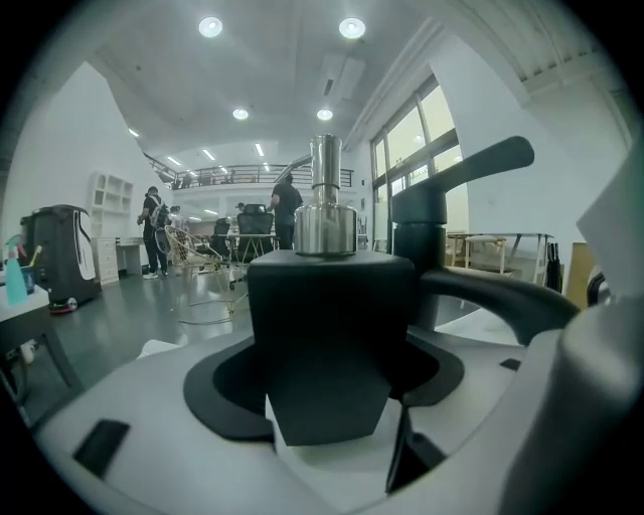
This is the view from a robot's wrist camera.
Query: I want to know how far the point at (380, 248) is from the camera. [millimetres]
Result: 4840 mm
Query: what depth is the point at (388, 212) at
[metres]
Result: 4.326 m
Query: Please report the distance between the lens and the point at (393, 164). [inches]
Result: 154.7 in
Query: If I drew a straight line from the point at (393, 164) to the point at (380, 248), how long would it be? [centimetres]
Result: 268.5 cm
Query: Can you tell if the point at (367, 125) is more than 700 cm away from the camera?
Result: No
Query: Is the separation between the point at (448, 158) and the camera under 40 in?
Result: No
